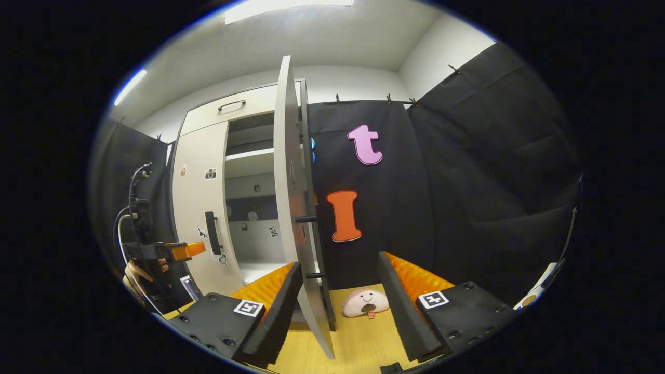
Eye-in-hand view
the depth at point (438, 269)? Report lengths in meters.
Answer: Point (438, 269) sits about 0.394 m away.
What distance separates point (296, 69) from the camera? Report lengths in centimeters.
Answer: About 103.6 cm.
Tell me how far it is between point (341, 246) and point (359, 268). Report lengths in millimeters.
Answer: About 90 mm, straight-line.
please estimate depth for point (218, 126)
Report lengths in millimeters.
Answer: It's about 218 mm away.
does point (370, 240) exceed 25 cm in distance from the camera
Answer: Yes.
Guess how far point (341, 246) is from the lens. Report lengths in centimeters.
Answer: Depth: 42.7 cm.
